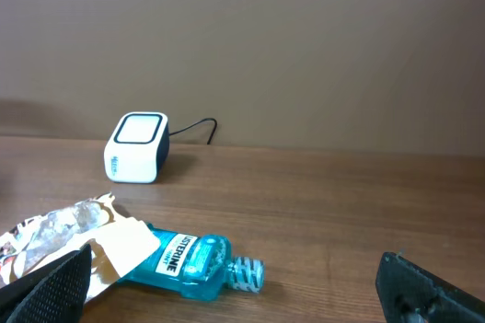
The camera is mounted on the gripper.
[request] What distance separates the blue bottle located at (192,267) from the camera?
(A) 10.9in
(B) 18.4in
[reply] (A)
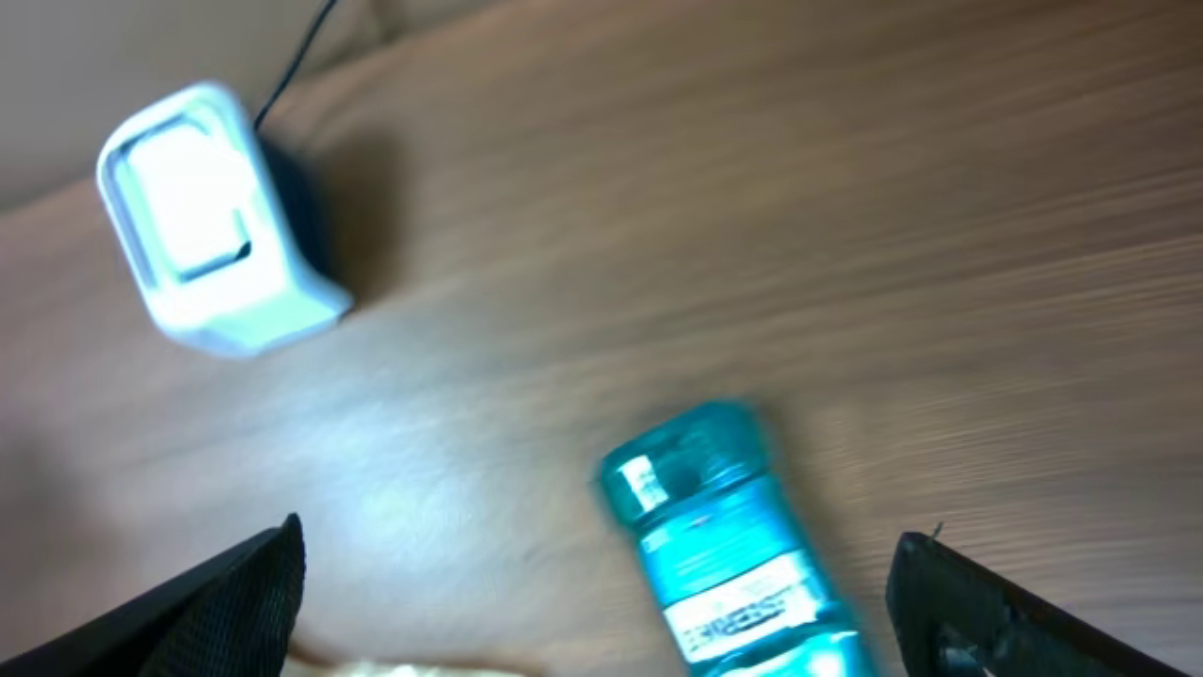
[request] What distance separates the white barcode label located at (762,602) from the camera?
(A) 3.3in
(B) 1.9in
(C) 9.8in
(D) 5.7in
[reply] (C)
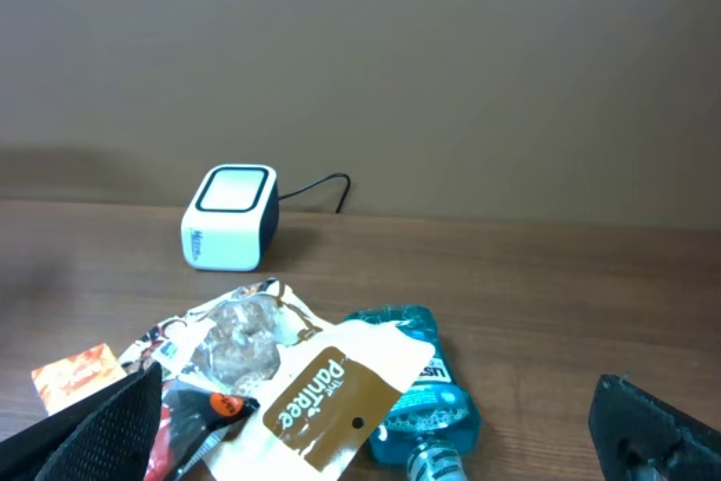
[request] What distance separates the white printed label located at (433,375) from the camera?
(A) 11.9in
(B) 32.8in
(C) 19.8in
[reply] (A)
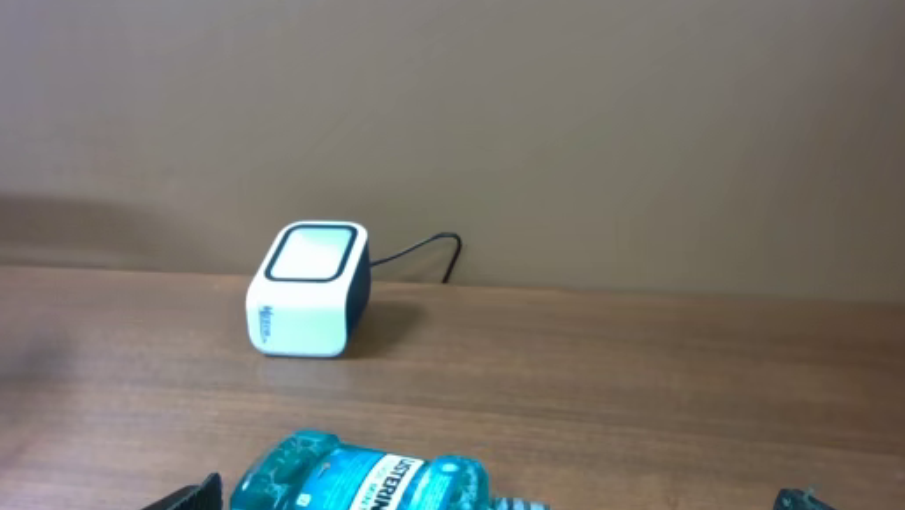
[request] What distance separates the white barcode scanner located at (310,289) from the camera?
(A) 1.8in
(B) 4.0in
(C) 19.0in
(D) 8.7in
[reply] (C)
